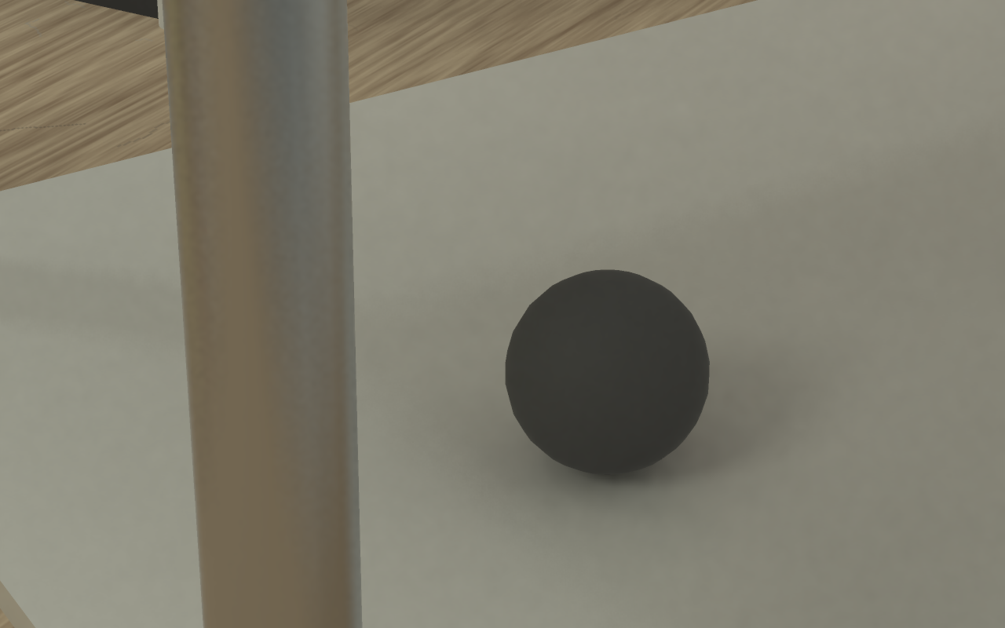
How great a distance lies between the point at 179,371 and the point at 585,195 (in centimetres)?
12.0

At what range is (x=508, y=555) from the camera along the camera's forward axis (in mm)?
453

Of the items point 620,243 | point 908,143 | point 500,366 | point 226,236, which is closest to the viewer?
point 226,236

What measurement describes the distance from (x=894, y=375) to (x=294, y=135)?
0.256 metres

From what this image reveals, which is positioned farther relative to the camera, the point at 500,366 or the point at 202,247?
the point at 500,366

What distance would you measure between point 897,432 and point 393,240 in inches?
5.19

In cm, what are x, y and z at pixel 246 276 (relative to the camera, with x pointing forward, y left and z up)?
(28.8, 3.0, 0.4)

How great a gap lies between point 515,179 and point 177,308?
98 mm

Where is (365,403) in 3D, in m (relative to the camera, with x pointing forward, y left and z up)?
(0.498, 0.028, -0.018)

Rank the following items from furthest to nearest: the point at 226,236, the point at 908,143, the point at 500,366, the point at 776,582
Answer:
the point at 908,143
the point at 500,366
the point at 776,582
the point at 226,236

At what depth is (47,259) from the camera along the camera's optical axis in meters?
0.549

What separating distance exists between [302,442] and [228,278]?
25mm

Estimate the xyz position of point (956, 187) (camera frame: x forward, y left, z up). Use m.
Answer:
(0.585, -0.110, 0.031)

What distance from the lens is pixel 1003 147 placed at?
0.604 meters

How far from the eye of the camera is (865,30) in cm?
66.6

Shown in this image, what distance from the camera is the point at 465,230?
1.849 feet

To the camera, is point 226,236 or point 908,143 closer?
point 226,236

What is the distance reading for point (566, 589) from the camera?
0.444 metres

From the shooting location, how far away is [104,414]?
0.494 metres

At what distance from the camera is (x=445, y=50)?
2.199ft

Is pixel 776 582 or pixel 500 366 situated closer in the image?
pixel 776 582

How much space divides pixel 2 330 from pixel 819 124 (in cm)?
21.6

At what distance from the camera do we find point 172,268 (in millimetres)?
547
